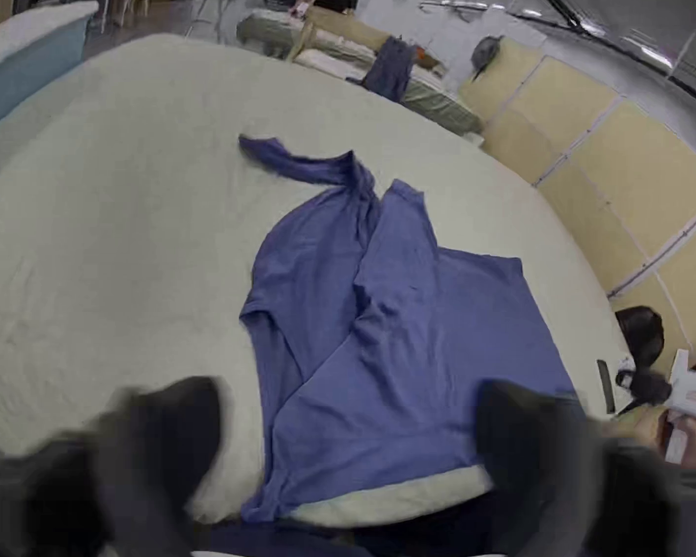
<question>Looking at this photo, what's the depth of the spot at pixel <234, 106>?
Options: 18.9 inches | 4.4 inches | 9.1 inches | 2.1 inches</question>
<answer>18.9 inches</answer>
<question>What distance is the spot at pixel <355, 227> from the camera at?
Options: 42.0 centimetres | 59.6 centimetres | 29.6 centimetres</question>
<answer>42.0 centimetres</answer>
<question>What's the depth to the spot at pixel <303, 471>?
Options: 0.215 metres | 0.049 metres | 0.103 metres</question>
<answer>0.215 metres</answer>
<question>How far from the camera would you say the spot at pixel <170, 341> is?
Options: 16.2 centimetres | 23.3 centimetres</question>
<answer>23.3 centimetres</answer>
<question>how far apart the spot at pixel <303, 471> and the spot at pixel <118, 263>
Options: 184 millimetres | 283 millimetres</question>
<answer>283 millimetres</answer>
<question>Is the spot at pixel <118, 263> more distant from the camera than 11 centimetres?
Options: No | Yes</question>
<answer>Yes</answer>
